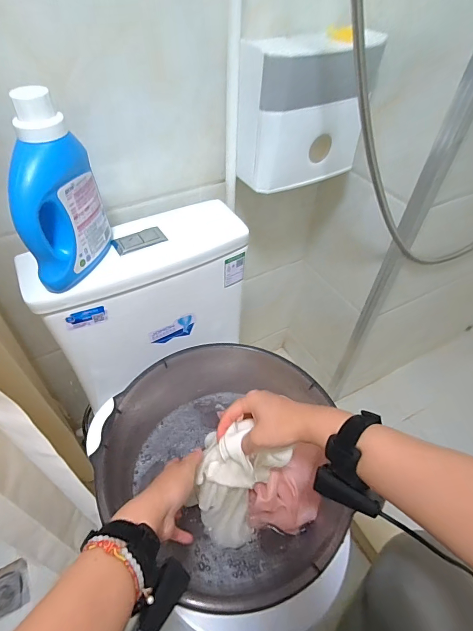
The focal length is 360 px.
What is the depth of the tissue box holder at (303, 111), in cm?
64.1
